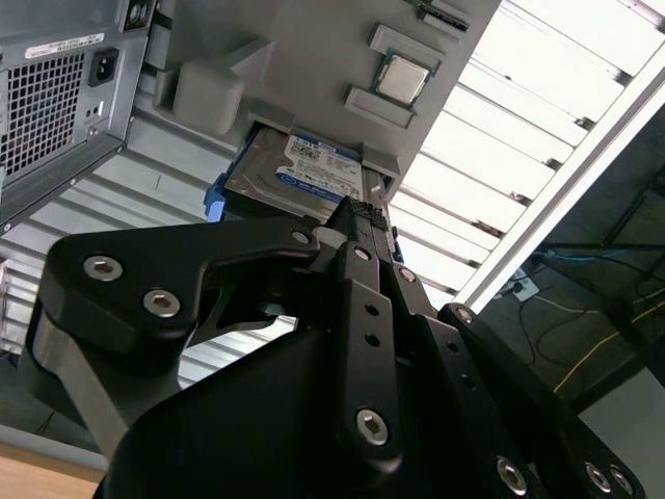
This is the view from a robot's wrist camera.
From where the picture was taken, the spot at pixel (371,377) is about 7.3cm away.
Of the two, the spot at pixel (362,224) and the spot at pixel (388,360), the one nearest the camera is the spot at pixel (388,360).
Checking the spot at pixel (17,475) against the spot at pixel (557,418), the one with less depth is the spot at pixel (557,418).
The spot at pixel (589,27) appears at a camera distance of 30.5cm.
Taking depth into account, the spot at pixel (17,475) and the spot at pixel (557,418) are 211.4cm apart.
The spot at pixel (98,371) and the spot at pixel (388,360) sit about 5.1cm from each other.
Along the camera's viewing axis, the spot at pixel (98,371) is 6.7cm out.
